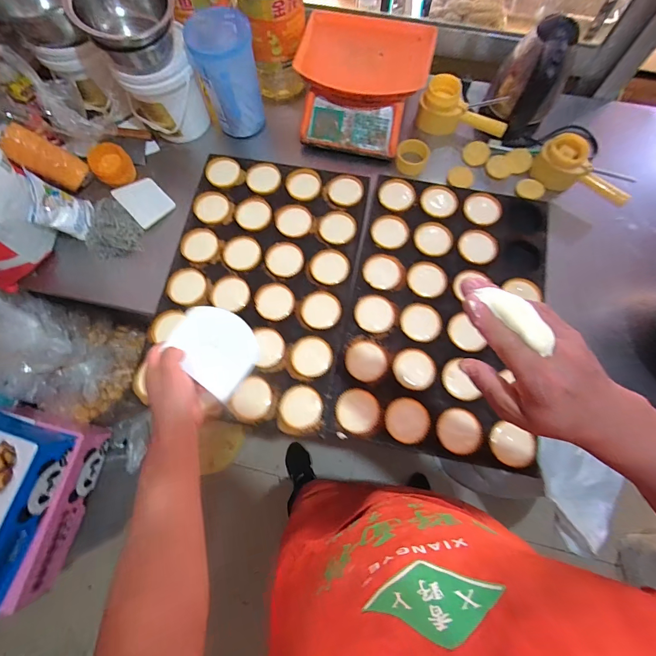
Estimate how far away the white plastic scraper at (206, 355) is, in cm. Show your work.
Edges: (179, 320), (248, 375)
Real size ≈ 11.3 cm
Size in pixels = √((248 − 179)² + (375 − 320)²) = 88 px
Focal length ≈ 340 px
Distance from the camera = focal length × real size ÷ size in pixels = 340 × 11.3 ÷ 88 = 43.7 cm
